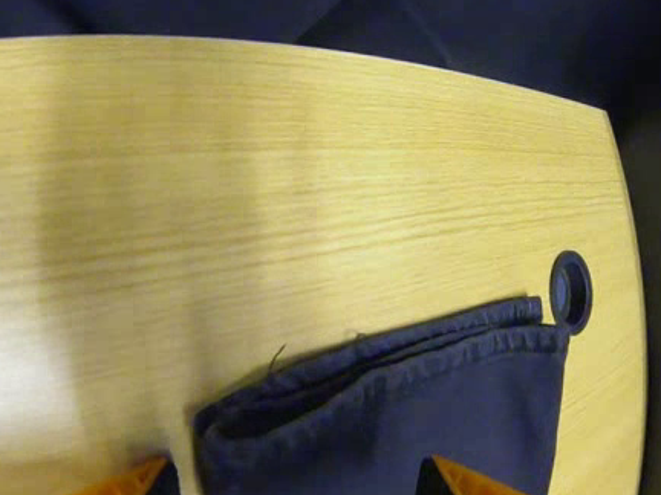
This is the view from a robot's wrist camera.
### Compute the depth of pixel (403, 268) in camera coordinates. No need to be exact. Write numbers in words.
Twenty-one centimetres.

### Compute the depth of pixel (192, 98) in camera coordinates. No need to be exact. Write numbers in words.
Seventeen centimetres.

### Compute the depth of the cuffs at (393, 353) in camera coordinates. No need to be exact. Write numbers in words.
Nineteen centimetres.

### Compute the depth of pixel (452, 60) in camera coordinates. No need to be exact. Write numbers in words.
Forty-seven centimetres.

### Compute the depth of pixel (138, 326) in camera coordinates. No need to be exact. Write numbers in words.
Fifteen centimetres.

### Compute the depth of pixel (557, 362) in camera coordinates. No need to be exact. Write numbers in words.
Twenty-five centimetres.

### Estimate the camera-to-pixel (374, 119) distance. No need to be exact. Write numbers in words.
Twenty-one centimetres.

